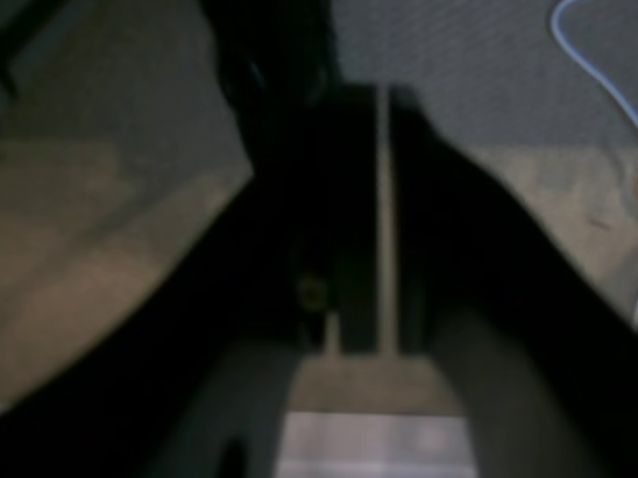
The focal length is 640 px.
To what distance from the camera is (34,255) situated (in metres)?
0.933

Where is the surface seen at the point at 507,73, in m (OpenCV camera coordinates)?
(0.203, -0.178, 0.660)

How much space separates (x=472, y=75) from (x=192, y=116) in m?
0.322

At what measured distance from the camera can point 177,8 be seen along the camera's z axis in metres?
0.649

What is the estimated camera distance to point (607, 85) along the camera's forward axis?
66.0 centimetres

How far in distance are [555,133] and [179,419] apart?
0.723m

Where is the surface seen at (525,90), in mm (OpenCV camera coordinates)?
(228, -163, 672)

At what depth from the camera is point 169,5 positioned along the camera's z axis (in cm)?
64.7

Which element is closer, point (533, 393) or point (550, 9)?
point (533, 393)

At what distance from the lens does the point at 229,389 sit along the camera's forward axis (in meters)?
0.073

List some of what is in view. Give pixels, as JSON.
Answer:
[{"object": "white cable", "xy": [616, 93]}]

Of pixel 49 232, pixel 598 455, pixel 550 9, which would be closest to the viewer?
pixel 598 455

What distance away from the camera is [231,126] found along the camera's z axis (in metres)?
0.749

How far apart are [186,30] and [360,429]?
2.457ft

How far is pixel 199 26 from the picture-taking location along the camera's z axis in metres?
0.661

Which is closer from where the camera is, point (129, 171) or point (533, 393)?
point (533, 393)

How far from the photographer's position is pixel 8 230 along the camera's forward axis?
90.2cm

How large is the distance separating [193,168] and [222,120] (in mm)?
87
